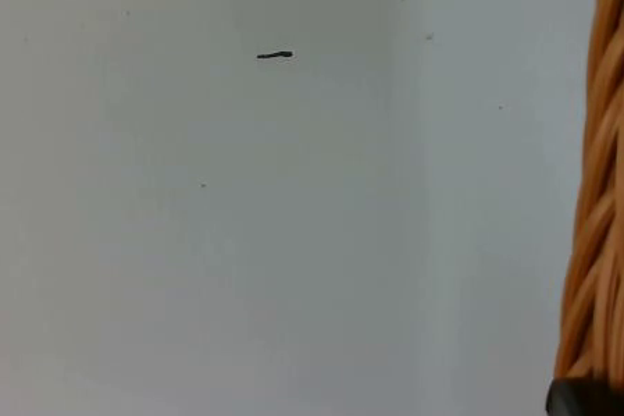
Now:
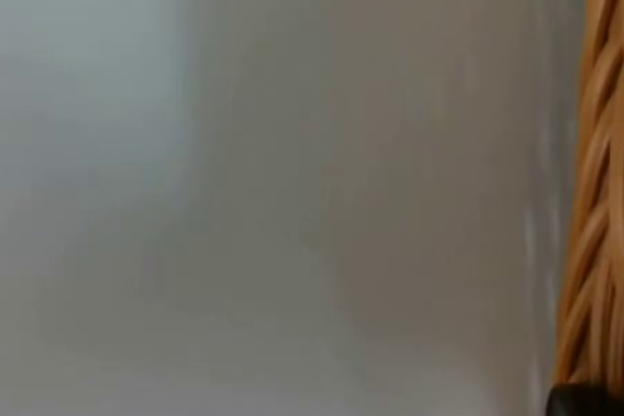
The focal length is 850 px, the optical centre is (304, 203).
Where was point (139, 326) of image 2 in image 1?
out of view
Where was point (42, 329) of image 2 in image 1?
out of view
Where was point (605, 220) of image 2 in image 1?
moved
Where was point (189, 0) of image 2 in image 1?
out of view
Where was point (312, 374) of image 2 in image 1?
out of view
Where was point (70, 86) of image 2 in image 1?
out of view
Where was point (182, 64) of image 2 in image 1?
out of view
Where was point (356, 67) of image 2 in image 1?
out of view
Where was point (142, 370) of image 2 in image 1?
out of view
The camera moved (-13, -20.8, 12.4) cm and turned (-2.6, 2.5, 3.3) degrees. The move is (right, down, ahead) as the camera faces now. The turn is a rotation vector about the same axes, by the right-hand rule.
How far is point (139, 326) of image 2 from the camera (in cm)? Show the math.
Match in image 1: out of view, so can't triangulate
Depth by eye ≈ 10.7 cm
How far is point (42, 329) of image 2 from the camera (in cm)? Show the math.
Match in image 1: out of view, so can't triangulate
Depth by eye ≈ 10.2 cm
